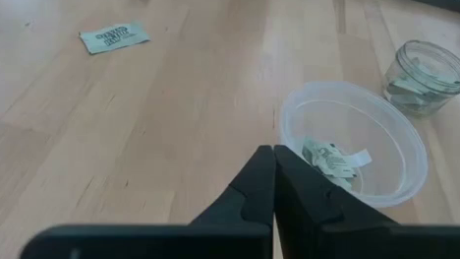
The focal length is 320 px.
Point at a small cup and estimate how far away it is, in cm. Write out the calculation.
Position in the image: (428, 76)
Edges: (392, 64), (453, 96)
Span in pixels = √((453 - 392)² + (96 - 64)²) = 69 px
Actual span ≈ 6.5 cm
Depth = focal length × actual span / span in pixels = 320 × 6.5 / 69 = 30.1 cm
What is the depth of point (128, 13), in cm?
35.6
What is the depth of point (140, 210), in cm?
21.3
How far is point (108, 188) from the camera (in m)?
0.219
